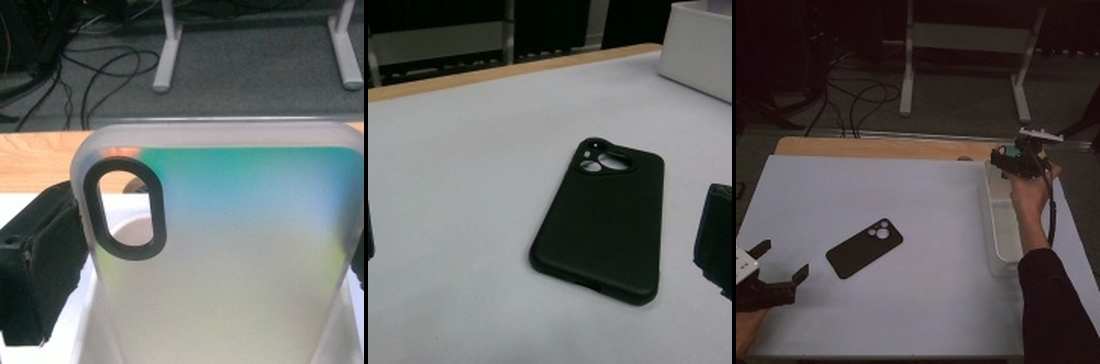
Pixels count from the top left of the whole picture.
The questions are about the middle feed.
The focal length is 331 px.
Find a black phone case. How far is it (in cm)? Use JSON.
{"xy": [602, 220], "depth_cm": 22.8}
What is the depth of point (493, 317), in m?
0.180
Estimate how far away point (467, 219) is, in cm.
24.1
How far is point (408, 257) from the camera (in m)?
0.212
